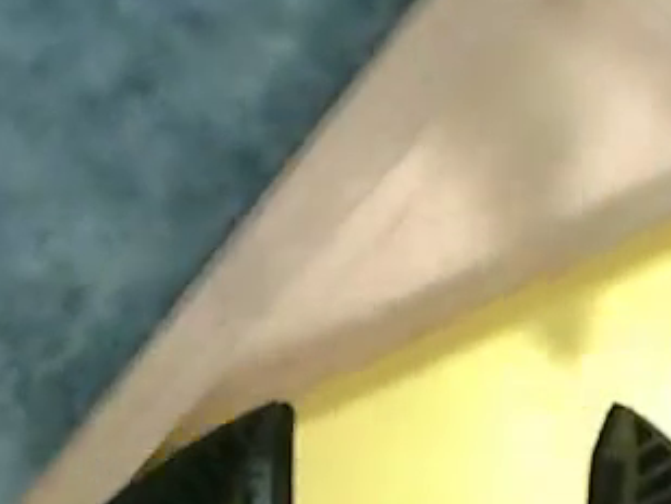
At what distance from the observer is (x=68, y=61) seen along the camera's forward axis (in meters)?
0.130

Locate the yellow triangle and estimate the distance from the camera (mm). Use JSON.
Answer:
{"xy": [513, 400], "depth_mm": 137}

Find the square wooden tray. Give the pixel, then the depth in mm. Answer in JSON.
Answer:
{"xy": [342, 174], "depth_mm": 125}

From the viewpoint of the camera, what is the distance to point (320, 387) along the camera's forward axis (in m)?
0.145

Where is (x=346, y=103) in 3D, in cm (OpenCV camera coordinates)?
(0.1, -1.8, 12.1)

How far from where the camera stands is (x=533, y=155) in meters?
0.129

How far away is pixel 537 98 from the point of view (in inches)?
4.96

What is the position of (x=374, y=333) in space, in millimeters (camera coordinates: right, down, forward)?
(6, 12, 141)

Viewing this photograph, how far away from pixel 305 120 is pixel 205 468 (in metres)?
0.049

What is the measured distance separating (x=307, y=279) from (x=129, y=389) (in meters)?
0.030

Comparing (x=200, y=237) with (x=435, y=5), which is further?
(x=200, y=237)

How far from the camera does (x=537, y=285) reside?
136 millimetres

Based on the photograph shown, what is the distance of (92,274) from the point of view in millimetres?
143

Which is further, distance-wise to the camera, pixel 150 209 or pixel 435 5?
pixel 150 209

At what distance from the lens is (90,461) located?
0.145 meters

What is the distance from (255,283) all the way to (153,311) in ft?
0.070

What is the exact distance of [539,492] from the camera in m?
0.144
